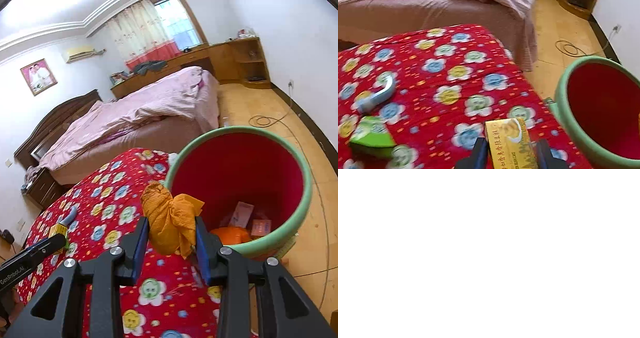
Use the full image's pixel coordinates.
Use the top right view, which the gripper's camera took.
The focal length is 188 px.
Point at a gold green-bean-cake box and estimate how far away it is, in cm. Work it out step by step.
Location: (509, 149)
Edges: (491, 153), (532, 144)
Size in the image = sqrt((532 - 491)**2 + (153 - 144)**2) = 42 px
True size ~ 2.7 cm
Depth = focal length * true size / size in the image = 188 * 2.7 / 42 = 12.1 cm
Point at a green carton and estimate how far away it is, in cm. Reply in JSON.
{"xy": [371, 138], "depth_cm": 15.4}
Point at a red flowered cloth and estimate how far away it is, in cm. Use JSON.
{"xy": [443, 83], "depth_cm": 26.6}
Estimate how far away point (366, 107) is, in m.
0.193
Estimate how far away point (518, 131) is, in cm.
12.1
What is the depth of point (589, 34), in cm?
195.6
